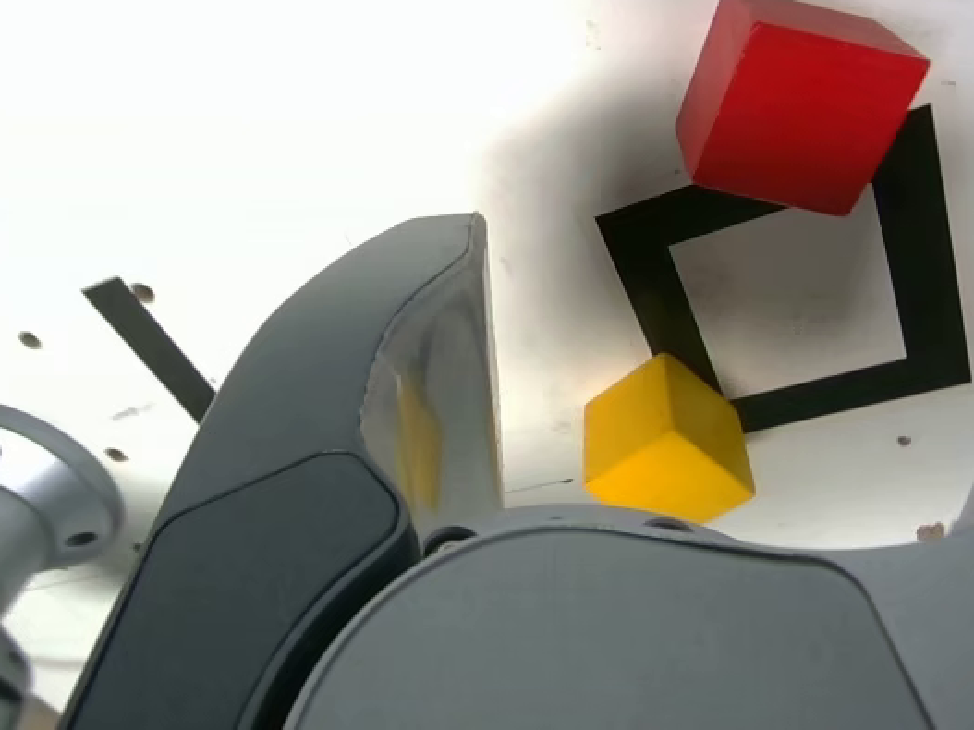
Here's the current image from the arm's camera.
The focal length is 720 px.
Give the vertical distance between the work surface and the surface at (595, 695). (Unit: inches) 7.1
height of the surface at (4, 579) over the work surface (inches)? 2.1
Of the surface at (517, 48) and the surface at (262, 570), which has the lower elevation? surface at (517, 48)
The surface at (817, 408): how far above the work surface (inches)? 0.0
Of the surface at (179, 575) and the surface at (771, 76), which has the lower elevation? surface at (771, 76)
